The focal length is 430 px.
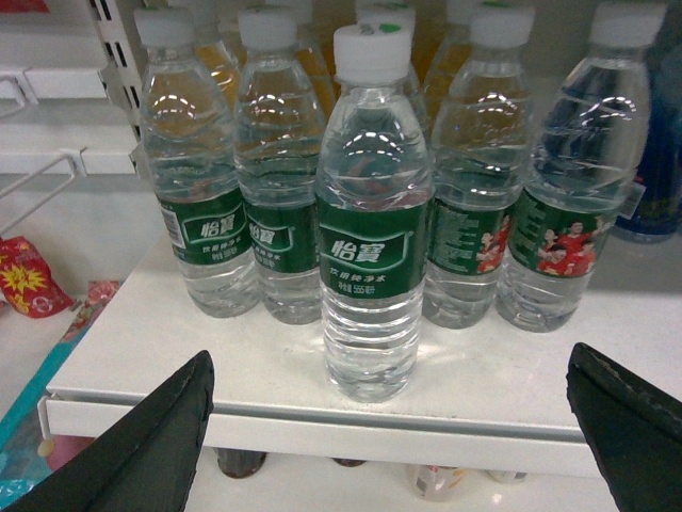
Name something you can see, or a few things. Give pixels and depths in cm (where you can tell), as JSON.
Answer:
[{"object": "cap", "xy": [372, 51], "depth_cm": 16.8}, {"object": "water bottle", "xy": [373, 213]}, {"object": "green label band", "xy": [372, 251]}, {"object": "white shelf", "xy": [214, 364]}]

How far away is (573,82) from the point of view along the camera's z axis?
245mm

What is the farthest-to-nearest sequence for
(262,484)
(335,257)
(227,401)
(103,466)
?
(262,484), (227,401), (335,257), (103,466)

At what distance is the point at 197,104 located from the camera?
10.37 inches

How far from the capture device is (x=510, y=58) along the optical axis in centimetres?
23.5

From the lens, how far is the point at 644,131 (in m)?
0.247

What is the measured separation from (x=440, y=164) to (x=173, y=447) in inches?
9.12

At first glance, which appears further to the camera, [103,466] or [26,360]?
[26,360]

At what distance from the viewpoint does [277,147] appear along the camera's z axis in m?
0.260

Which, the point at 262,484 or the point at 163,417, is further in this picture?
the point at 262,484

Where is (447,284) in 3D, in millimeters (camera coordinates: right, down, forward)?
(73, 14, 316)

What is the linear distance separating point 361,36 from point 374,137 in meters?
0.039

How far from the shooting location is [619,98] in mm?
237

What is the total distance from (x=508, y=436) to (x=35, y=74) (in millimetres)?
596

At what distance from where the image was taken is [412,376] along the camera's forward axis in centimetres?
31.3

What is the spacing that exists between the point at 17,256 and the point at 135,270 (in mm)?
362

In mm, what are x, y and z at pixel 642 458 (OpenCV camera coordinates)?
(54, 36, 78)

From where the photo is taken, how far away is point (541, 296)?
316mm
